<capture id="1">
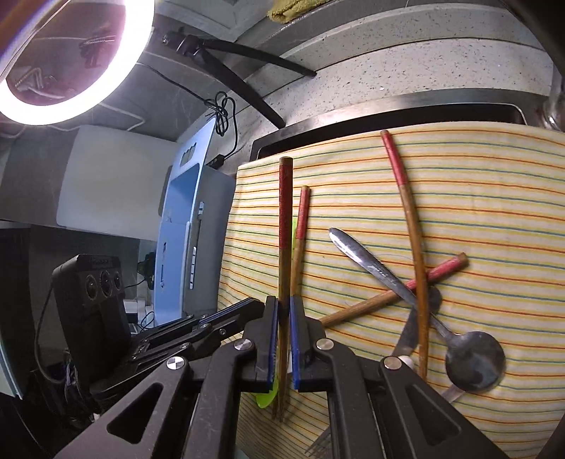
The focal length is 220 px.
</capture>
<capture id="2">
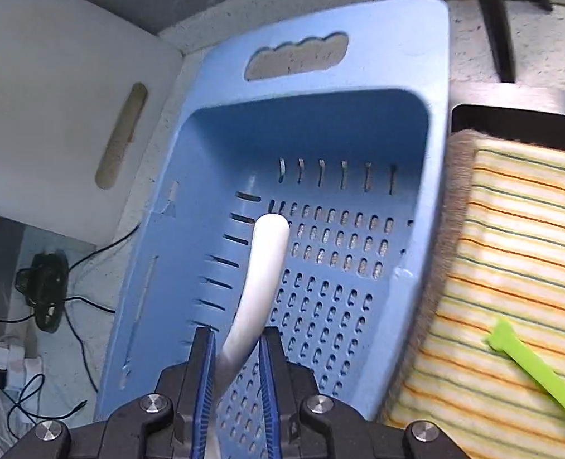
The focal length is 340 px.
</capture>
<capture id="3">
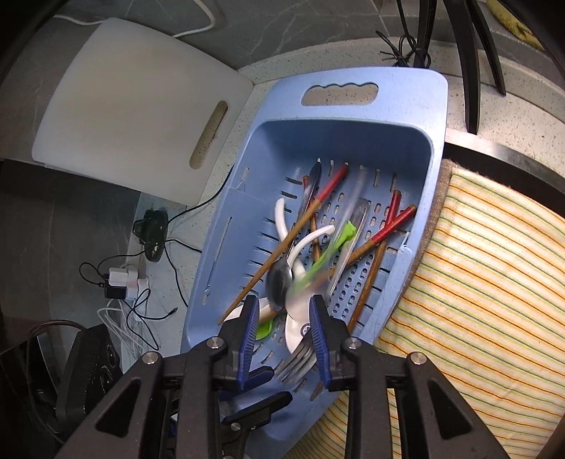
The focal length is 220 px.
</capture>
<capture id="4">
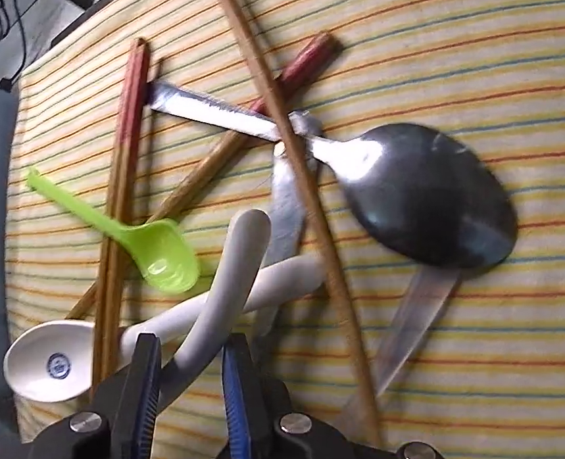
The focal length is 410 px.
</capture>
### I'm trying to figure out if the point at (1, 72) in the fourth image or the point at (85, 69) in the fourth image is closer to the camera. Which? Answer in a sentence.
It's the point at (85, 69) in the fourth image.

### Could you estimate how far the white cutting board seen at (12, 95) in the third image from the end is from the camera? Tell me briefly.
0.265 metres, roughly.

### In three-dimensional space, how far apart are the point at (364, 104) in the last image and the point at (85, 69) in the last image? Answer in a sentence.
The distance is about 0.171 metres.

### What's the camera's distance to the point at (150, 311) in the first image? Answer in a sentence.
It's about 0.633 metres away.

